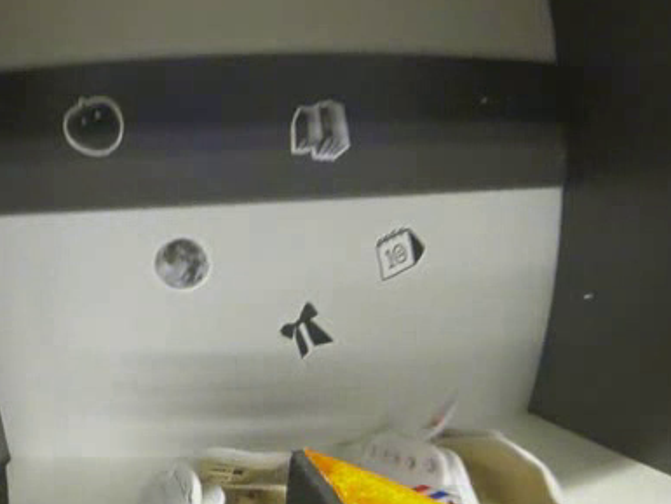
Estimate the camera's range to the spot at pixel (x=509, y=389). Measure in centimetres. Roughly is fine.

52 cm.

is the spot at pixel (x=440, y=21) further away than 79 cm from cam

Nope.

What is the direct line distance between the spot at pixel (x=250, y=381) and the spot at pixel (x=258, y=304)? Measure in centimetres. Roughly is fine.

8 cm.

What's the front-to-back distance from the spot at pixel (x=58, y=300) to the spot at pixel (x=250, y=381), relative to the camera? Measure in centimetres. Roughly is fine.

6 cm.

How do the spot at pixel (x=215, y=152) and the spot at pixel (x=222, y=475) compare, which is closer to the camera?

The spot at pixel (x=222, y=475).

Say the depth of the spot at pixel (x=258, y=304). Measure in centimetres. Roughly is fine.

43 cm.

